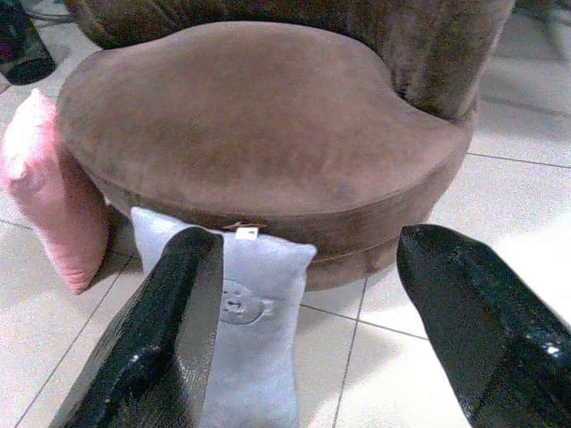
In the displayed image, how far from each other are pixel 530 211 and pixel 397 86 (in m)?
0.533

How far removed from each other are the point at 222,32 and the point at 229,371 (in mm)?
660

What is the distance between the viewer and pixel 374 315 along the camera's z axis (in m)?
0.754

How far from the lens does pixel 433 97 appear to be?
0.544 m

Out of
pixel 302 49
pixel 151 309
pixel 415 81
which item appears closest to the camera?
pixel 151 309

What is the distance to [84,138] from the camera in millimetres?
596

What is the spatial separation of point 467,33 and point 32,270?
1.046 m

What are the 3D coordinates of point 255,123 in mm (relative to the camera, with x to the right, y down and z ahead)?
(-43, -132, 537)

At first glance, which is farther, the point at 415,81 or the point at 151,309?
the point at 415,81

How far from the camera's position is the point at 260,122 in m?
0.538

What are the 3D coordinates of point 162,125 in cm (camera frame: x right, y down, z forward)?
(-18.8, -13.4, 55.8)

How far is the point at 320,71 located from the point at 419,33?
0.174 meters

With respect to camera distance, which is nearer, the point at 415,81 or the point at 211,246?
the point at 211,246

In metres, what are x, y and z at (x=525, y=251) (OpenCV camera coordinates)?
(0.537, 0.086, 0.807)

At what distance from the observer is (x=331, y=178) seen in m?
0.499

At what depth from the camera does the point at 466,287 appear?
7.0cm

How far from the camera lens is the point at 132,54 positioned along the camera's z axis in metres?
0.727

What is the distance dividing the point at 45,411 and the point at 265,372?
1.607 feet

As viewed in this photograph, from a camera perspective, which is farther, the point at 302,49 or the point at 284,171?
the point at 302,49

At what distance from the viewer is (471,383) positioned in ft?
0.234

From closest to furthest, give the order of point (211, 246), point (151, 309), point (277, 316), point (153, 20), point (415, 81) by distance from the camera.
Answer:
point (151, 309), point (211, 246), point (277, 316), point (415, 81), point (153, 20)

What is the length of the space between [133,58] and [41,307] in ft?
1.975

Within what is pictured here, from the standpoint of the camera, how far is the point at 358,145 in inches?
20.48
